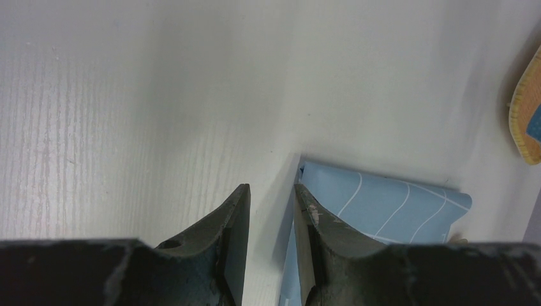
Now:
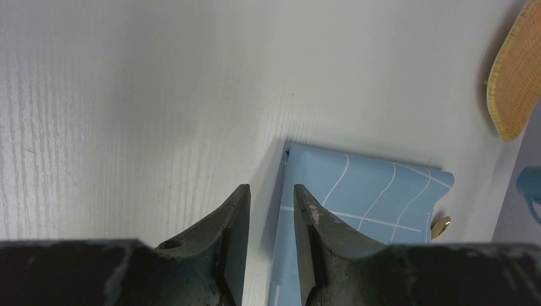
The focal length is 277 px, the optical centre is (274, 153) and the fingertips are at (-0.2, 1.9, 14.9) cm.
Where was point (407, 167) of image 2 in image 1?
[421, 187]
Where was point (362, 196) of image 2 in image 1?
[375, 214]
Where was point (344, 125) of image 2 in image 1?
[359, 145]
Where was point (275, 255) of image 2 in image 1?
[285, 267]
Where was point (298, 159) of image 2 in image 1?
[312, 176]
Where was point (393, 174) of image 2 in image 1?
[407, 194]
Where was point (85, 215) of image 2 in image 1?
[114, 220]
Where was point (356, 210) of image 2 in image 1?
[369, 228]
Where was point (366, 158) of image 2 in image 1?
[380, 177]
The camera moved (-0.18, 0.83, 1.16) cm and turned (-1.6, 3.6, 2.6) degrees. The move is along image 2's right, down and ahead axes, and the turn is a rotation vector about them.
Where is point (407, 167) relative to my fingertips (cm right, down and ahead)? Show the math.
Same point in image 1: (421, 187)
Lens distortion: small
Without the rotation = (421, 187) rotated by (1.6, -3.6, -2.6) degrees = (400, 172)
Disparity in x = 400 - 407 = -7 px, too small to triangulate
Depth by eye: about 34.0 cm
Right of the camera = (x - centre x) * depth / focal length = (407 - 274) * 34.0 / 277 = 16.3 cm
Down from the camera = (y - centre y) * depth / focal length = (167 - 153) * 34.0 / 277 = 1.7 cm
From the fingertips = (right, down, depth) - fingertips = (16.3, 1.7, 34.0) - (-0.2, 1.9, 14.9) = (16.5, -0.2, 19.1) cm
Between the fingers? no
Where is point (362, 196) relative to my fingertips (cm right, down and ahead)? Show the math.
Same point in image 1: (375, 214)
Lens distortion: small
Without the rotation = (375, 214) rotated by (1.6, -3.6, -2.6) degrees = (358, 201)
Disparity in y = 201 - 196 = 5 px, too small to triangulate
Depth by eye: about 31.0 cm
Right of the camera = (x - centre x) * depth / focal length = (362 - 274) * 31.0 / 277 = 9.8 cm
Down from the camera = (y - centre y) * depth / focal length = (196 - 153) * 31.0 / 277 = 4.8 cm
From the fingertips = (right, down, depth) - fingertips = (9.8, 4.8, 31.0) - (-0.2, 1.9, 14.9) = (10.0, 2.9, 16.1) cm
Between the fingers? no
